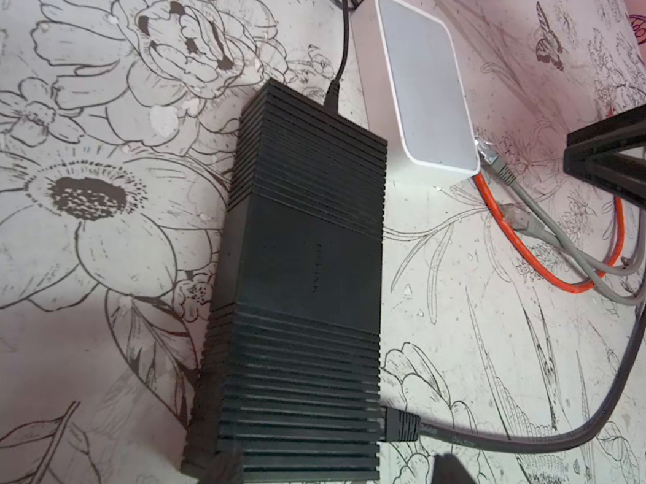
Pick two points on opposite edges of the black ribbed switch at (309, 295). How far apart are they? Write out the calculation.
Real size ≈ 13.7 cm
Edge pixels: (278, 480), (339, 117)
Size in the image = sqrt((339 - 278)^2 + (480 - 117)^2) = 368 px
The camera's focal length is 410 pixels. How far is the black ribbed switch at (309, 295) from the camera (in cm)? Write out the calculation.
Depth = focal length * real size / size in the image = 410 * 13.7 / 368 = 15.3 cm
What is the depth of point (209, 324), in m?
0.153
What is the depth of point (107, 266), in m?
0.143
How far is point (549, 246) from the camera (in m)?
0.334
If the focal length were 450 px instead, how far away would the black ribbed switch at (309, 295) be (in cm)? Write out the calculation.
Depth = focal length * real size / size in the image = 450 * 13.7 / 368 = 16.8 cm
